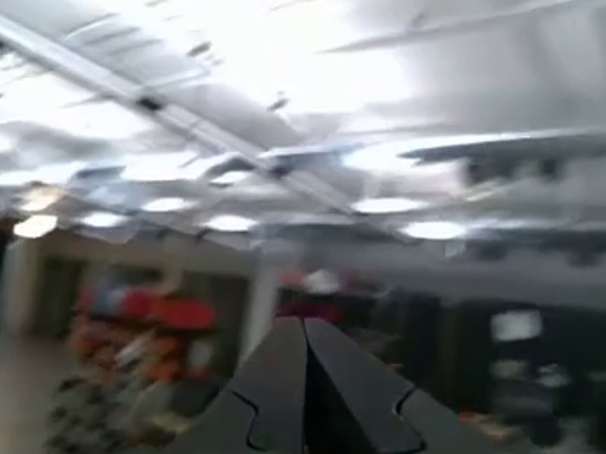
Q: Depth order question: does point (x=333, y=375) come after point (x=287, y=136) going away from the camera? (yes/no)
A: no
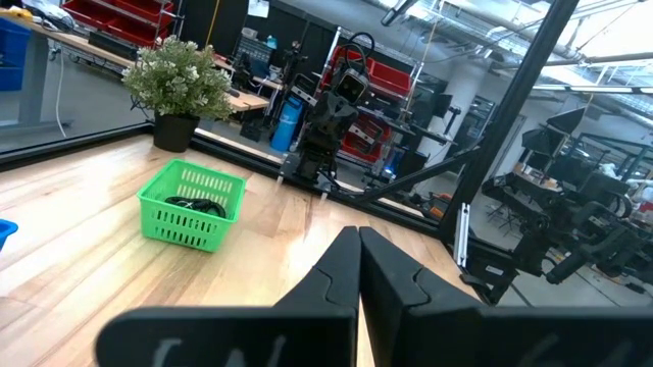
Q: Depth order question: does point (x=433, y=279) come after point (x=382, y=67) going away from the camera? (yes/no)
A: no
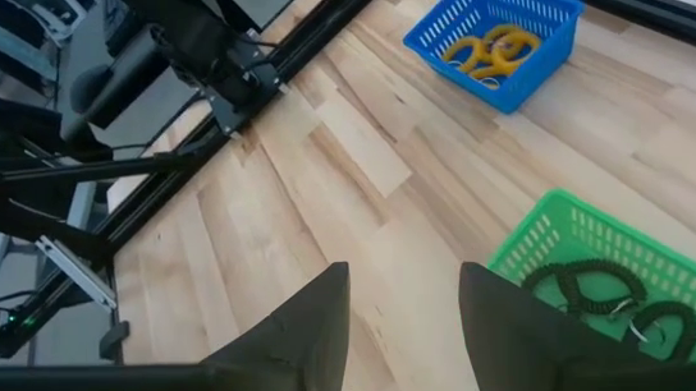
Q: Depth order question: does point (x=516, y=50) come after point (x=154, y=240) going away from the camera? (yes/no)
A: no
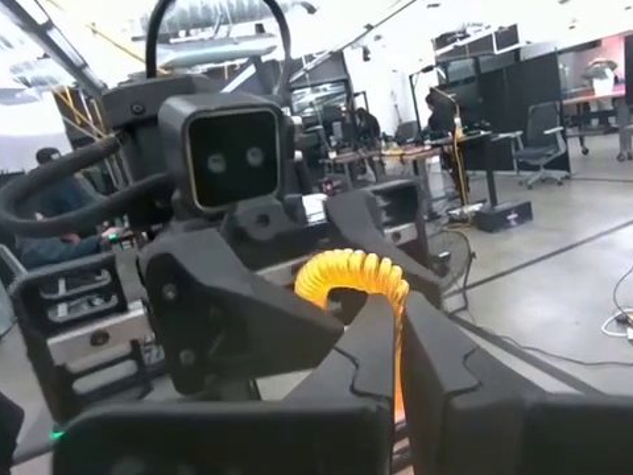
Q: Depth order question: does point (x=455, y=400) come after point (x=487, y=252) going away from the camera? (yes/no)
A: no
